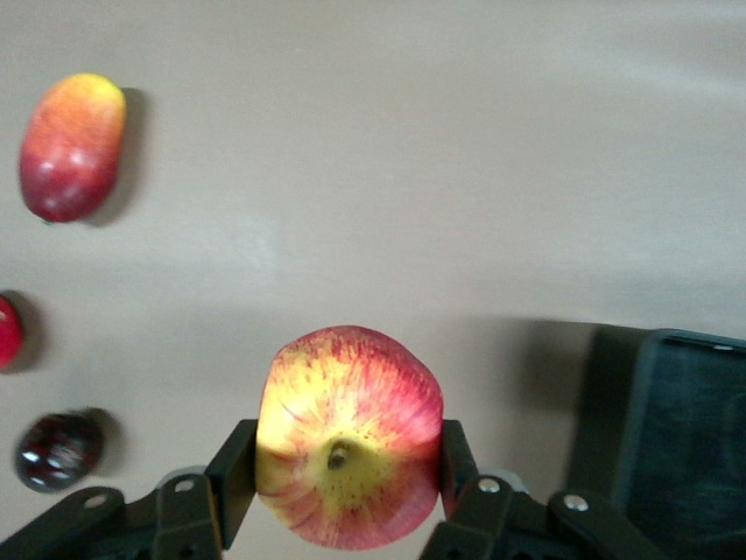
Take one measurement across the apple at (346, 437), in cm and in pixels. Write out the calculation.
Real span ≈ 5.8 cm
Edge pixels: (257, 433), (440, 442)
Span in pixels = √((440 − 257)² + (442 − 433)²) = 183 px
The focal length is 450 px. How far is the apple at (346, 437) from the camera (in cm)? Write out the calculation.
Distance from the camera = focal length × real span / span in pixels = 450 × 5.8 / 183 = 14.3 cm
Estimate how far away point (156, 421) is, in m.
0.389
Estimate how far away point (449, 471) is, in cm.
13.2
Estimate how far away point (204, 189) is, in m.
0.377
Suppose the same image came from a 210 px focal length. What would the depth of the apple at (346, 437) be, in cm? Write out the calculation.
Distance from the camera = focal length × real span / span in pixels = 210 × 5.8 / 183 = 6.7 cm
